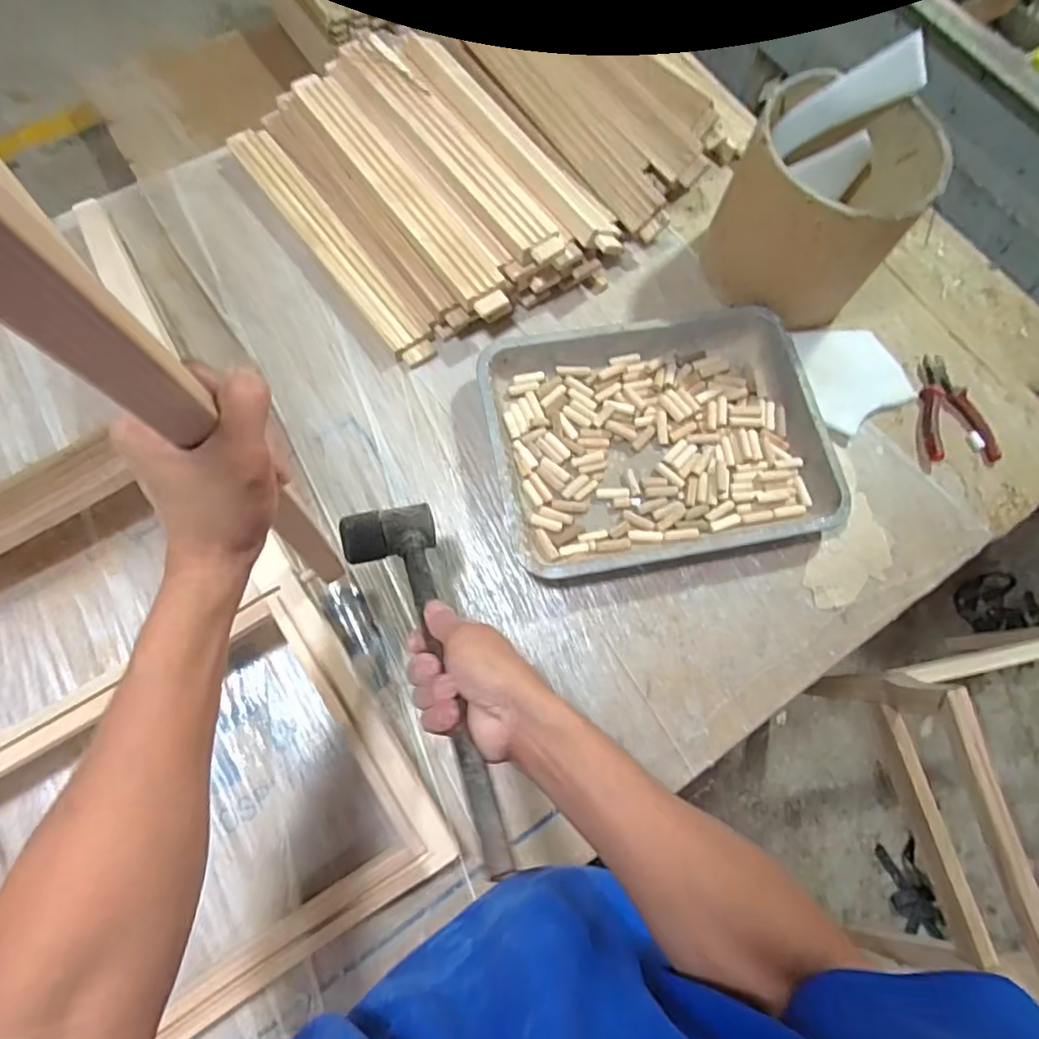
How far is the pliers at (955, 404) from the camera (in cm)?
75.7
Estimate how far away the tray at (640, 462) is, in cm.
70.1
